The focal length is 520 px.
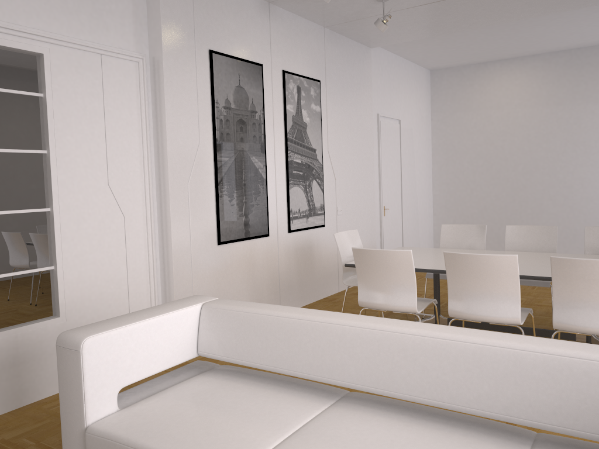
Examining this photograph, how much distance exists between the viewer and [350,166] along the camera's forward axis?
694cm

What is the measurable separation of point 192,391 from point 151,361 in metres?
0.23

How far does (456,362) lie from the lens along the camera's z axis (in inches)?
72.2

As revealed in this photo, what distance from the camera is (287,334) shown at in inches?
88.1

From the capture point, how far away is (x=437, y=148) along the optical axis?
1001 centimetres

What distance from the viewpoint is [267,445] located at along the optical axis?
1798 millimetres

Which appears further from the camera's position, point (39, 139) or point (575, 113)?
point (575, 113)

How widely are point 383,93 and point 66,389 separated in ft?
23.1

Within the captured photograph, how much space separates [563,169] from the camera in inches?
348

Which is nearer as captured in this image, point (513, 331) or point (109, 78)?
point (109, 78)

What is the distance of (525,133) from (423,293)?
4.33 metres

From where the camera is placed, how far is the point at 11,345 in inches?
134

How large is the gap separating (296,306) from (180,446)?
13.4 ft

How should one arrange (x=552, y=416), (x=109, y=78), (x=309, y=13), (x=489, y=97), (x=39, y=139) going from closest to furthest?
(x=552, y=416), (x=39, y=139), (x=109, y=78), (x=309, y=13), (x=489, y=97)

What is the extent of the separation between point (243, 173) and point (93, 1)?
1.96m

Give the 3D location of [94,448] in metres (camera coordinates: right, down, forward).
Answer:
(-0.78, 0.90, 1.98)

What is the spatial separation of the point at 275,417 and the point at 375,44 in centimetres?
623

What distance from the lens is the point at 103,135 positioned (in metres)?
3.97

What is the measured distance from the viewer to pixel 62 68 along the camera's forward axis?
369cm

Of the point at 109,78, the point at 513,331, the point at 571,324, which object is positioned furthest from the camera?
the point at 513,331

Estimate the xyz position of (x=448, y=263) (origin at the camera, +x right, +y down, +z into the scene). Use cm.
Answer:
(101, 34, 353)

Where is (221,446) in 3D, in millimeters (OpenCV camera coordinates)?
(-269, 806, 1790)

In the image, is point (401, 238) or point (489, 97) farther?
point (489, 97)
